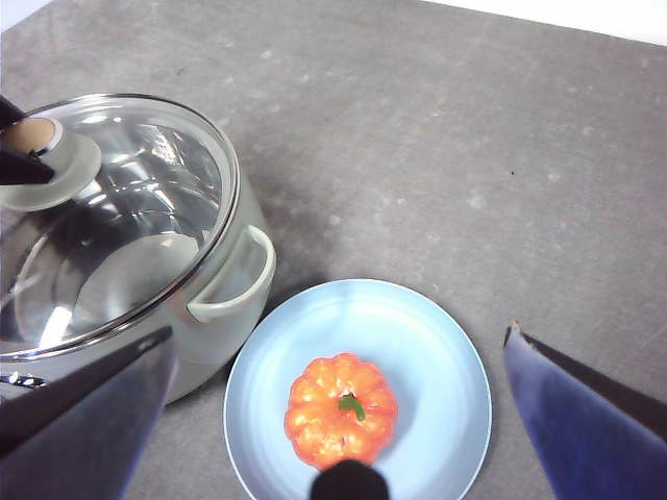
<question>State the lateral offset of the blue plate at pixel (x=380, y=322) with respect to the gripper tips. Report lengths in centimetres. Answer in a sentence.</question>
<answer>In the left-right direction, the blue plate at pixel (x=380, y=322) is displaced from the claw by 3.4 cm to the right.</answer>
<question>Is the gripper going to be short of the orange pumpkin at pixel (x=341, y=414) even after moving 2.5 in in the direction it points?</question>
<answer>Yes.</answer>
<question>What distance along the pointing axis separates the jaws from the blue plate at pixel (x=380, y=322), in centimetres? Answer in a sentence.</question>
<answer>Along the gripper's pointing direction, the blue plate at pixel (x=380, y=322) lies ahead of the fingertips by 23.5 cm.</answer>
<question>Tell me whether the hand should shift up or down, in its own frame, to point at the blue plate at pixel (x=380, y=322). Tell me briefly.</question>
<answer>You'd move down.</answer>
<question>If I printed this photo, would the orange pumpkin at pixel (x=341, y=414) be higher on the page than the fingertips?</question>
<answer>No.</answer>
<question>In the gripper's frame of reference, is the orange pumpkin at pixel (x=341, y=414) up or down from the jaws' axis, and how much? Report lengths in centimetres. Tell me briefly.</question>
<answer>Move the gripper 14.3 cm down.</answer>
